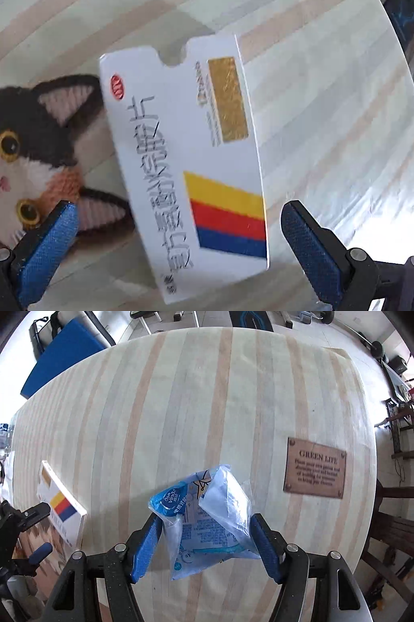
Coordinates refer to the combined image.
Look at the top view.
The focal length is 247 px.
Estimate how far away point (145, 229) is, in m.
0.12
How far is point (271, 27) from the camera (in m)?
0.14
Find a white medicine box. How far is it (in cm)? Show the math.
Position in the image: (189, 154)
Opposite edges: (124, 181), (258, 153)
Size in the image = √((258 − 124)² + (181 − 153)²) = 137 px
Physical size ≈ 6.9 cm
Depth = focal length × physical size / size in the image = 247 × 6.9 / 137 = 12.4 cm
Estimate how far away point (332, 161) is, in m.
0.15
